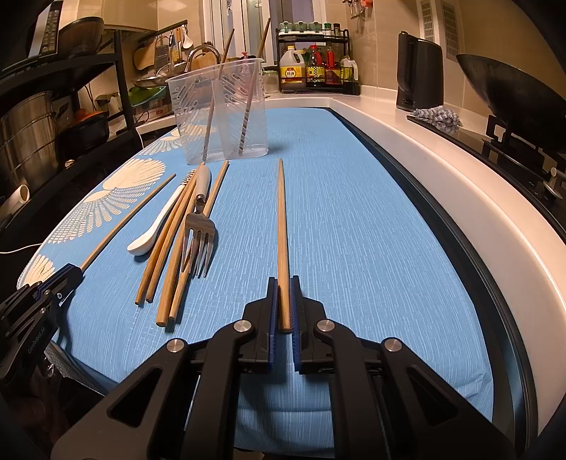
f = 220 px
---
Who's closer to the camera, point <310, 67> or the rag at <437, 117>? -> The rag at <437, 117>.
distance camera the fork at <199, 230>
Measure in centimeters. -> 16.4 centimeters.
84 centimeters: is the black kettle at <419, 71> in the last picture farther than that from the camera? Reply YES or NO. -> NO.
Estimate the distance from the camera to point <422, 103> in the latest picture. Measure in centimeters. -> 43.0 centimeters.
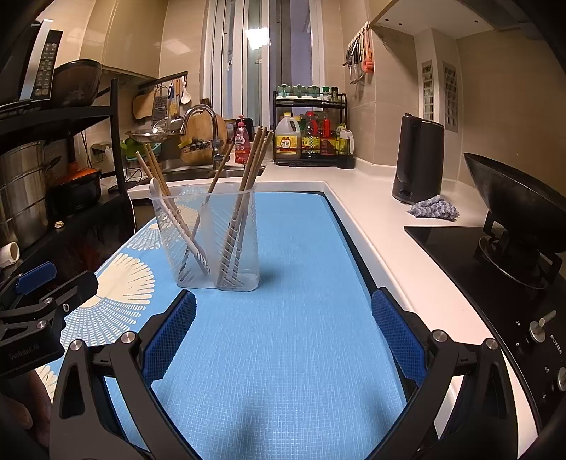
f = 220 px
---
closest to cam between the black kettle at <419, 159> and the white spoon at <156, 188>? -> The white spoon.
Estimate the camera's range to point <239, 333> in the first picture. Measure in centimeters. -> 7.2 centimeters.
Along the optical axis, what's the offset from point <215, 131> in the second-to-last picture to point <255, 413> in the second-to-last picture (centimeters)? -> -22.5 centimeters.
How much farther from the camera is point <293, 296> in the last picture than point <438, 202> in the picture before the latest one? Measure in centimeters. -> 14.1 centimeters.
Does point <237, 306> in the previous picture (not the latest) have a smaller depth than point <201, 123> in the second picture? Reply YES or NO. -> YES.
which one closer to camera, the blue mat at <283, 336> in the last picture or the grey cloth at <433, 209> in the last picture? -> The blue mat.
